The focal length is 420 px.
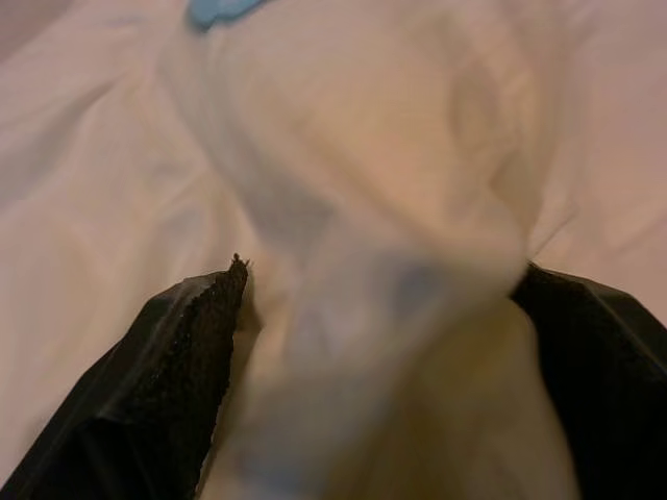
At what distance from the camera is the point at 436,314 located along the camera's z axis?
2.75 inches

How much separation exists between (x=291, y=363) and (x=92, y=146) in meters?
0.115

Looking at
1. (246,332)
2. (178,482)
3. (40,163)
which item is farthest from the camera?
(40,163)

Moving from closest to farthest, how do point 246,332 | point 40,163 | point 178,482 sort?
point 178,482 → point 246,332 → point 40,163

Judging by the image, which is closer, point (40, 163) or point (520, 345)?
point (520, 345)

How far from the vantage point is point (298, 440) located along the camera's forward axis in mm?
74

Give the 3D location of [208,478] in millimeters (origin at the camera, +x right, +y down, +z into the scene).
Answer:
(-24, 44, 80)

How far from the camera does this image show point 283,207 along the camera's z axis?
3.93 inches

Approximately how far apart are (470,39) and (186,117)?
0.083m

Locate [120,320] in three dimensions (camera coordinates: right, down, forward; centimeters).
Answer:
(-5.2, 1.8, 10.2)

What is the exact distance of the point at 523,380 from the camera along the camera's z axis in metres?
0.076

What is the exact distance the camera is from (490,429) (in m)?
0.072

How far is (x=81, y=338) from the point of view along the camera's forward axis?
101 millimetres

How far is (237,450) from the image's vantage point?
0.080 m

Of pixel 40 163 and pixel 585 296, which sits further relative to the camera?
pixel 40 163

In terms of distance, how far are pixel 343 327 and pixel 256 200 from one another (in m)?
0.047

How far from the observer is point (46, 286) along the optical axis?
4.39 inches

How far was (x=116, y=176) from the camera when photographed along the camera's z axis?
0.423ft

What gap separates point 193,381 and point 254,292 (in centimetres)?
3.1

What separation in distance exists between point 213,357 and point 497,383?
0.053m

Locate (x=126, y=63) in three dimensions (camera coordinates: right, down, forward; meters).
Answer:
(-0.081, -0.071, 0.163)

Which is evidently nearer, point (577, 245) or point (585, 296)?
point (585, 296)

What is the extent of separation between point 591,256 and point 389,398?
0.061 m
